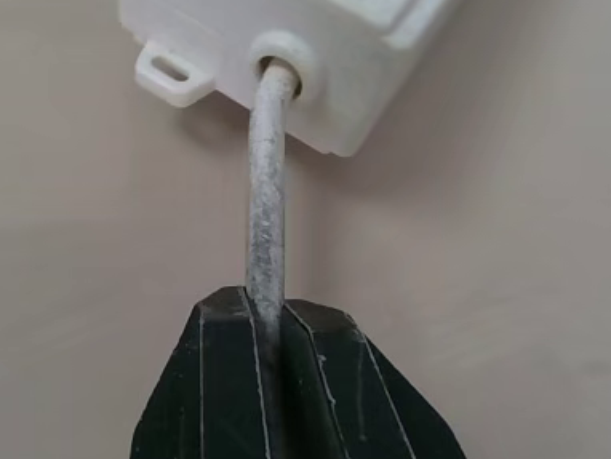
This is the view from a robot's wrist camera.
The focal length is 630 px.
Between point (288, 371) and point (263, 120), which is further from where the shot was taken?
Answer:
point (263, 120)
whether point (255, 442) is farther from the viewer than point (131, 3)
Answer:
no
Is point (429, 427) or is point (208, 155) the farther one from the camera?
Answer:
point (208, 155)
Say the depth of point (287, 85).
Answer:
~11.5 centimeters
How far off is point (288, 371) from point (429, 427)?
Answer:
~1.9 centimeters
